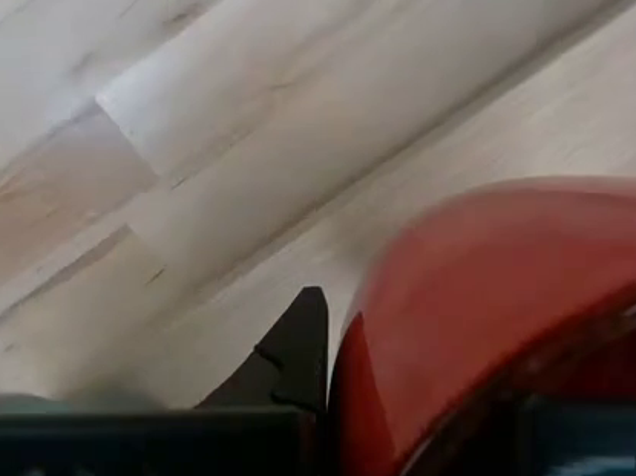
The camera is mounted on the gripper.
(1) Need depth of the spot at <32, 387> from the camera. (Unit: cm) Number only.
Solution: 20.8
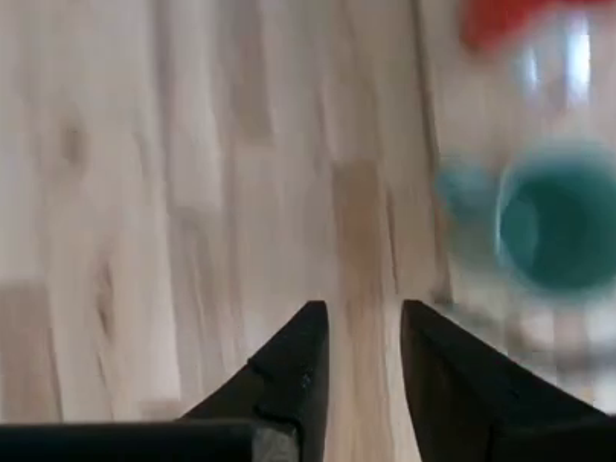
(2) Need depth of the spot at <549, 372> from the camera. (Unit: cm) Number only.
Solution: 40.8
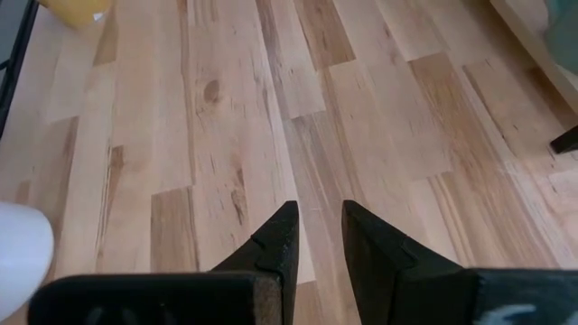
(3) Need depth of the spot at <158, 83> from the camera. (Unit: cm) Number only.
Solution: 32.6
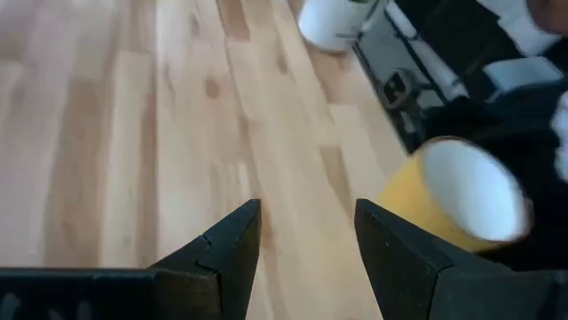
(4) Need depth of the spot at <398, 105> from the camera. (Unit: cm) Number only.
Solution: 41.0
